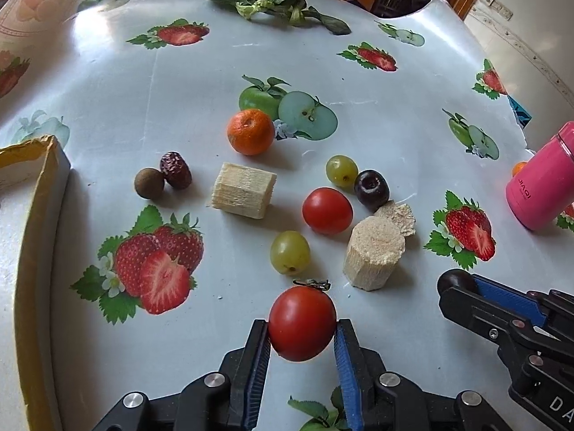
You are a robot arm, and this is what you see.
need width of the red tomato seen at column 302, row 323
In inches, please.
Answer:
1.1 in
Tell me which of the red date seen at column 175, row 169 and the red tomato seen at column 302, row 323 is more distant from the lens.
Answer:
The red date
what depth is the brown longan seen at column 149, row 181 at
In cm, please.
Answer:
15.4 cm
